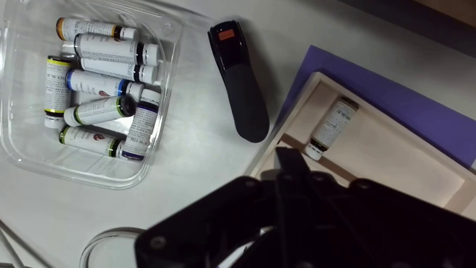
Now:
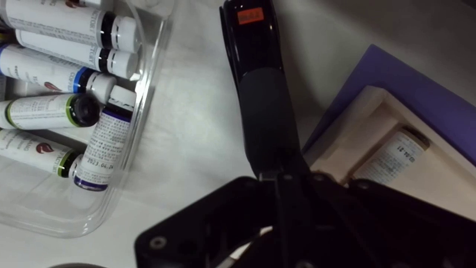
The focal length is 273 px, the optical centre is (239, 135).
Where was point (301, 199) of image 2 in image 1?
on the gripper
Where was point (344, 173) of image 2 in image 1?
[307, 136]
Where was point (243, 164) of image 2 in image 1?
[235, 137]
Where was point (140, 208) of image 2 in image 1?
[164, 178]
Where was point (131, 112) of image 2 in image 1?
[156, 106]
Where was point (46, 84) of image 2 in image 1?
[100, 92]
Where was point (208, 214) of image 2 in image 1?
on the gripper
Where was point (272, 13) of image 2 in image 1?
[239, 32]
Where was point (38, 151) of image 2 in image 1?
[95, 139]
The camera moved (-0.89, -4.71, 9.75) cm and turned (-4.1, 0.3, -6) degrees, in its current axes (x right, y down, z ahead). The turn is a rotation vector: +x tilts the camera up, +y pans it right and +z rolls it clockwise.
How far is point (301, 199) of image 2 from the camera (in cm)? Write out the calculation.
Match in image 1: it moves with the camera, so can't triangulate
Depth: about 10.2 cm
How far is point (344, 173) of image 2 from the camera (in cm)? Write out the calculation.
Match in image 1: (307, 136)
Lens distortion: small
Without the rotation = (307, 136) rotated by (4.1, -0.3, 6) degrees = (306, 124)
Disparity in y = 124 - 173 = -49 px
Pixels from centre = 124 - 135 = -11 px
Depth = (focal length * move down - pixels from centre * move ahead) / disparity = (273 * (-4.71) - (-11) * 9.75) / (-49) = (-1285.83 - (-107.25)) / (-49) = -1178.58 / (-49) = 24.1 cm
